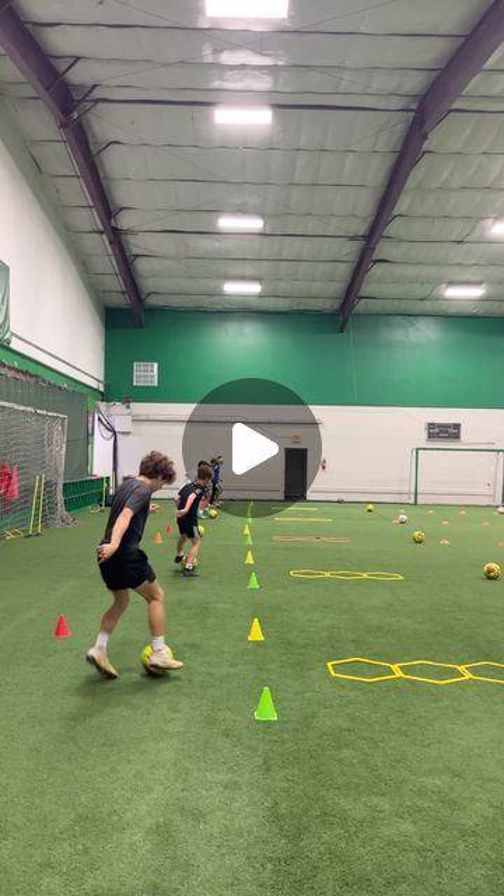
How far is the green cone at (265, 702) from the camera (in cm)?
390.2
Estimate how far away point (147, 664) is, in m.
4.605
